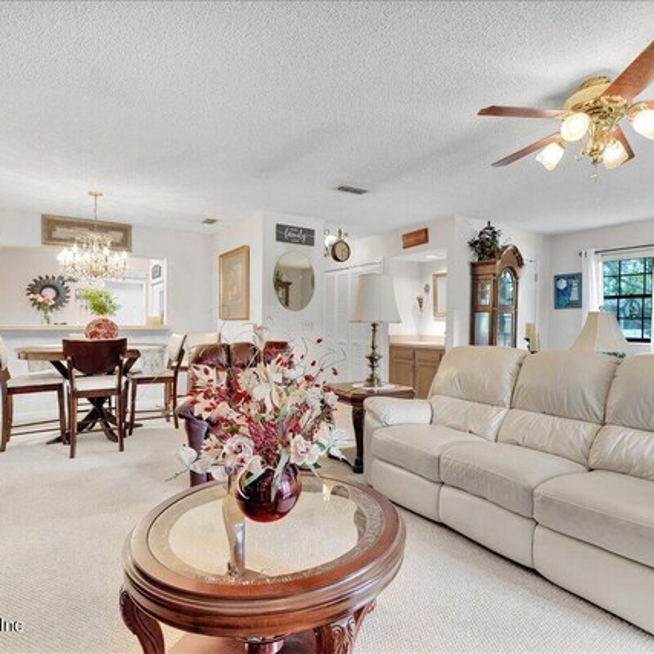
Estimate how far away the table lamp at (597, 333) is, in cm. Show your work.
Opposite edges: (572, 345), (628, 345)
Real size ~ 34.5 cm
Apparent size = 628 - 572 = 56 px
Focal length ~ 450 px
Depth = focal length * real size / apparent size = 450 * 34.5 / 56 = 277.2 cm
